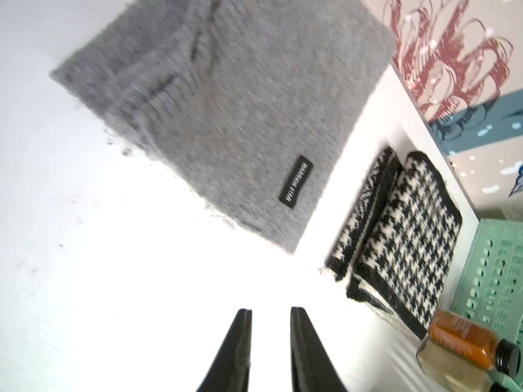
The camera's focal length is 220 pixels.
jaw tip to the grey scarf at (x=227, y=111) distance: 150 mm
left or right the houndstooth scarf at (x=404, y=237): Right
